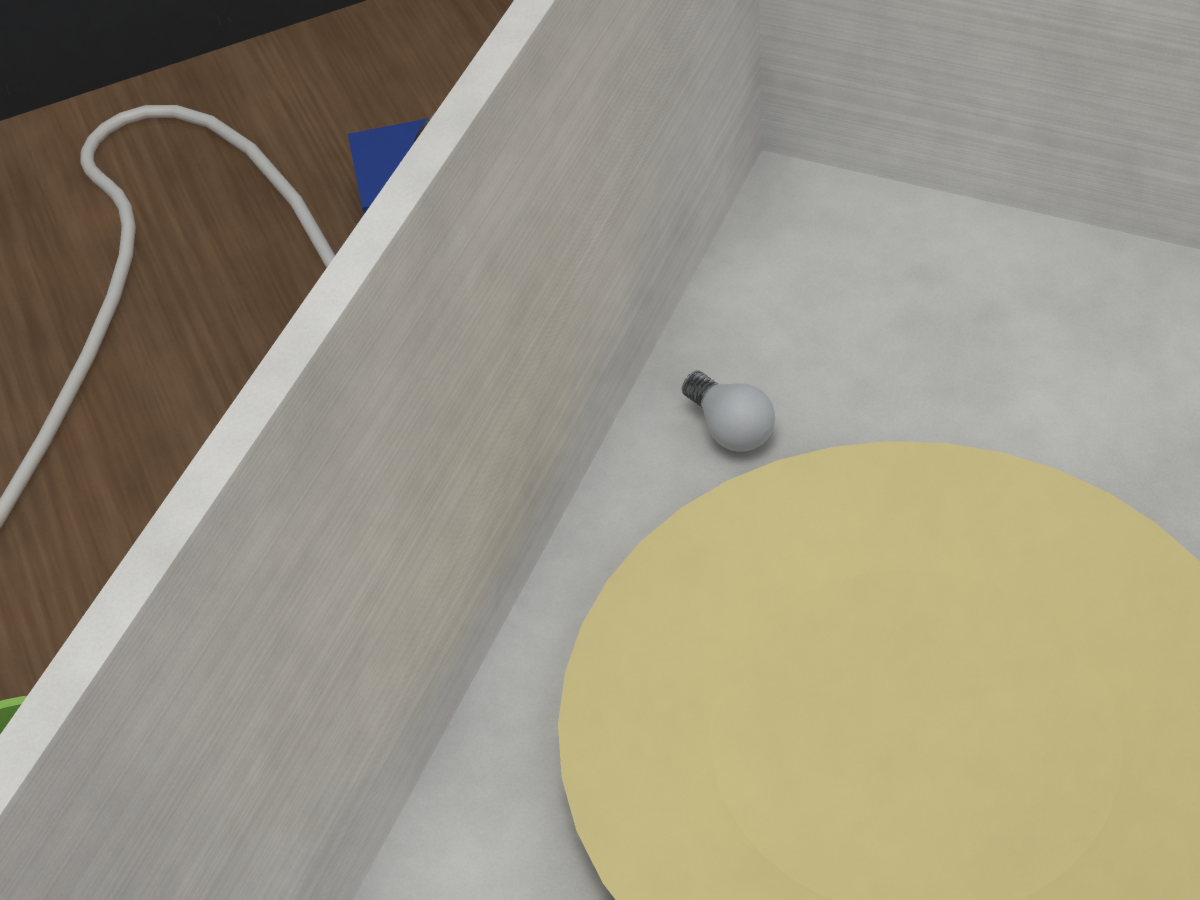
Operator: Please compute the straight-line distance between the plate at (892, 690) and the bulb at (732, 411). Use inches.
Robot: Estimated: 5 in.
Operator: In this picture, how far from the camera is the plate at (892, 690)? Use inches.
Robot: It's 29 in away.
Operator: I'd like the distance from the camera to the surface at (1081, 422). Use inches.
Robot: It's 32 in away.
